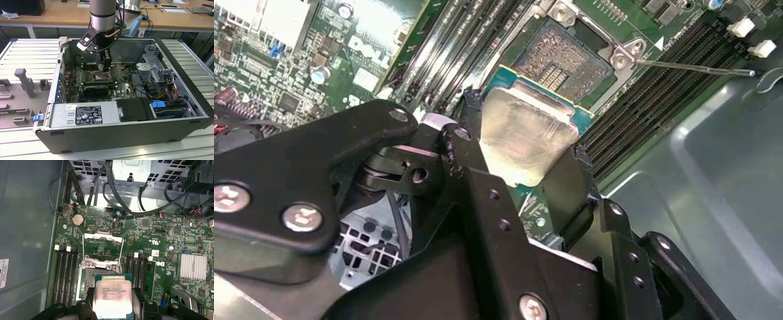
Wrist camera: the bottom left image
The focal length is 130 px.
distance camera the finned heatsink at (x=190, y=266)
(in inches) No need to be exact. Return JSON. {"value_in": 9}
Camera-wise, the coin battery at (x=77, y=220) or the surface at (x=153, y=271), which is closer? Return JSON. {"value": "surface at (x=153, y=271)"}
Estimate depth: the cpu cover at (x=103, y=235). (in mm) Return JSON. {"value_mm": 240}
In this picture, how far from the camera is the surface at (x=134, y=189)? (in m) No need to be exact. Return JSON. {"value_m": 0.26}
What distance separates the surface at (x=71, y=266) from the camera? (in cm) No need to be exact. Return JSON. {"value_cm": 24}
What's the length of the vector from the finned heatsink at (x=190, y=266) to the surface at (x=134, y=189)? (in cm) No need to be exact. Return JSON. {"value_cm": 17}
